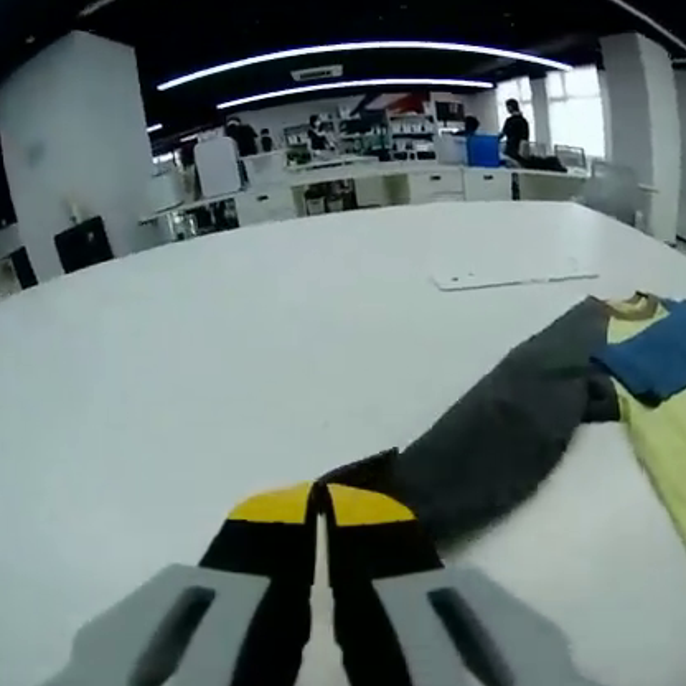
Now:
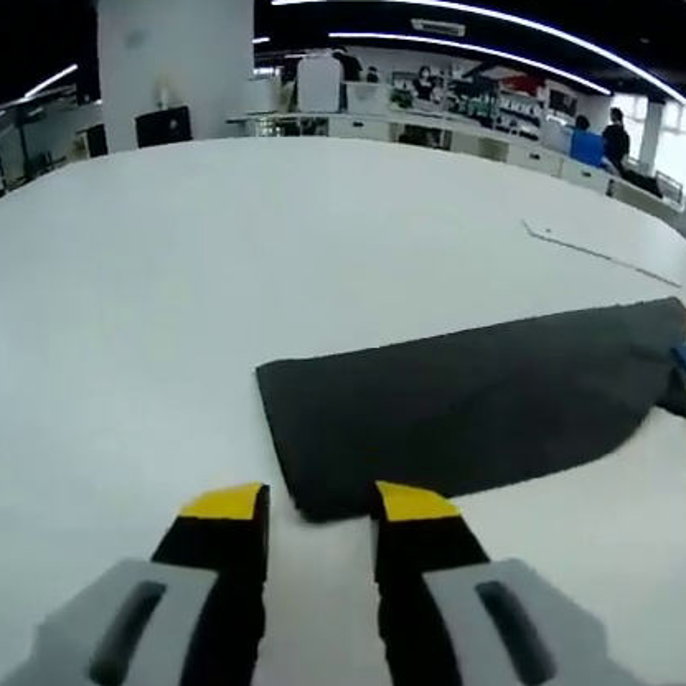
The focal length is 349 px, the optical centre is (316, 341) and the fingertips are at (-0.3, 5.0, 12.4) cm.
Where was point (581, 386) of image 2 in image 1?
[503, 439]
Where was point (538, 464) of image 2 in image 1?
[482, 514]
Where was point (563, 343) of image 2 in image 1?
[478, 405]
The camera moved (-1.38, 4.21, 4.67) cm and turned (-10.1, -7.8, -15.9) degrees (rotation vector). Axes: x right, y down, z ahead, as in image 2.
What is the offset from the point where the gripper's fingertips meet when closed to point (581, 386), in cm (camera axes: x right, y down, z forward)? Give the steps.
Same point in image 1: (503, 439)
Lens distortion: too large to triangulate
Depth by eye ≈ 16.5 cm
Right of the camera ≈ 16.0 cm
Down from the camera ≈ 2.7 cm
Offset = (right, down, depth) - fingertips = (16.0, 2.7, 16.5) - (-0.3, 5.0, 12.4) = (16.3, -2.3, 4.1) cm
Between the fingers? no
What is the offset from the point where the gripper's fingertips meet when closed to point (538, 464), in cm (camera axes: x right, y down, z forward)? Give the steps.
Same point in image 1: (482, 514)
Lens distortion: too large to triangulate
Depth by eye ≈ 13.4 cm
Right of the camera ≈ 10.5 cm
Down from the camera ≈ 5.8 cm
Offset = (right, down, depth) - fingertips = (10.5, 5.8, 13.4) - (-0.3, 5.0, 12.4) = (10.8, 0.8, 1.0) cm
Between the fingers? no
